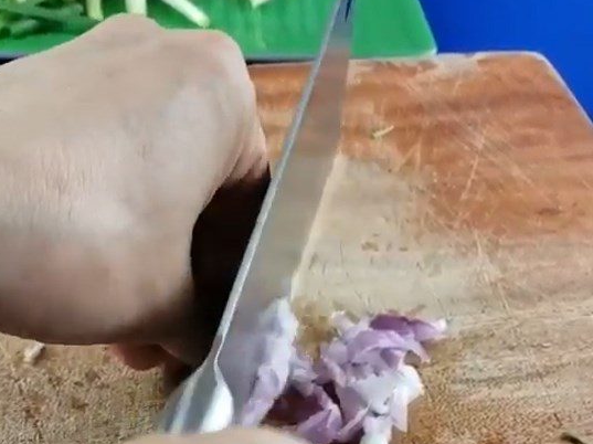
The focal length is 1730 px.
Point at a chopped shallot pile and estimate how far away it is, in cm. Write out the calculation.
Pixel: (342, 379)
Endpoints: (254, 388), (429, 359)
Size in the image = √((429 - 254)² + (388 - 359)²) = 177 px
True size ≈ 6.3 cm
Distance = focal length · true size / size in the image = 1730 · 6.3 / 177 = 61.6 cm
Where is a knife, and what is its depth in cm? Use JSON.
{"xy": [274, 234], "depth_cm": 58.9}
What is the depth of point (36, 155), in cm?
54.7
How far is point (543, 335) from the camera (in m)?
0.64
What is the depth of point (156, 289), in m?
0.57
